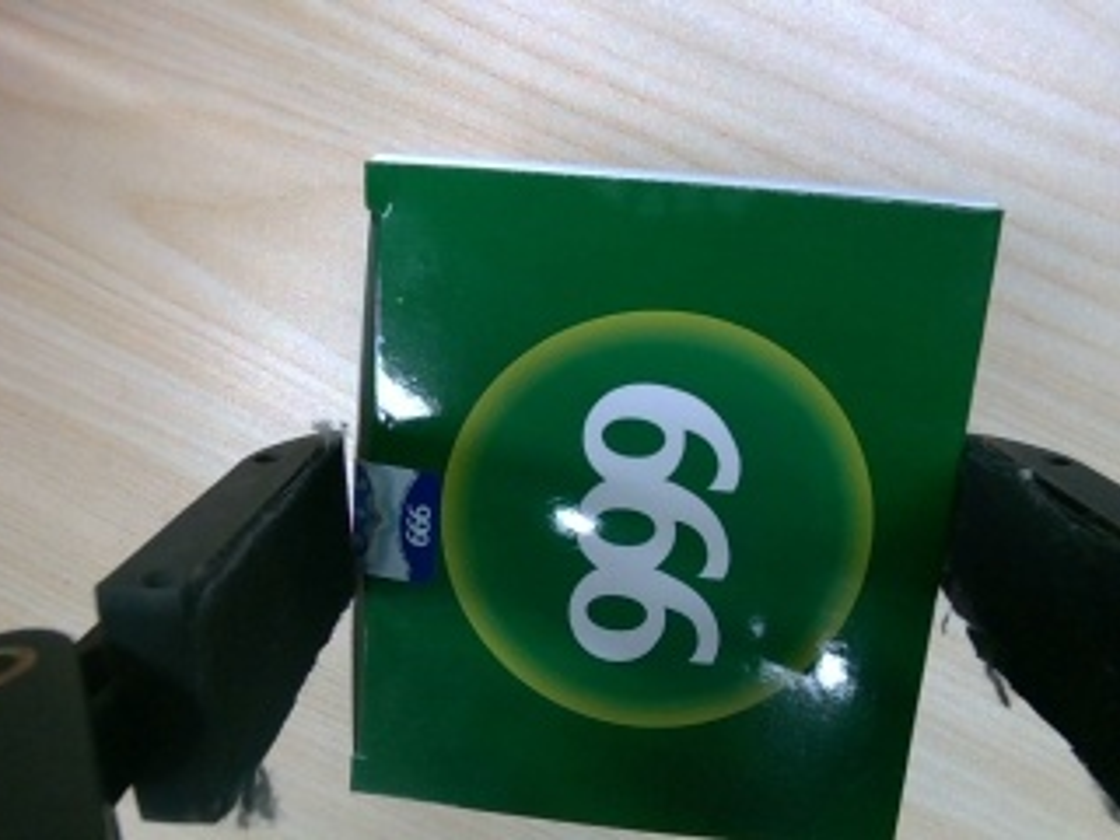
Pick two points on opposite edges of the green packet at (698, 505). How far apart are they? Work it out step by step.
Actual span: about 6.7 cm
Opposite edges: (357, 481), (947, 523)
Span in the image = sqrt((947 - 357)^2 + (523 - 481)^2) = 591 px
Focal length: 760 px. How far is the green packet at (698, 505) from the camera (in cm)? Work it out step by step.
Depth = focal length * actual span / span in the image = 760 * 6.7 / 591 = 8.6 cm
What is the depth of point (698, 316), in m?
0.081
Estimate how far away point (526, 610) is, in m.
0.089
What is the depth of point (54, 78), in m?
0.165
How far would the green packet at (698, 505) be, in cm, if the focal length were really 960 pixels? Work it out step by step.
Depth = focal length * actual span / span in the image = 960 * 6.7 / 591 = 10.9 cm
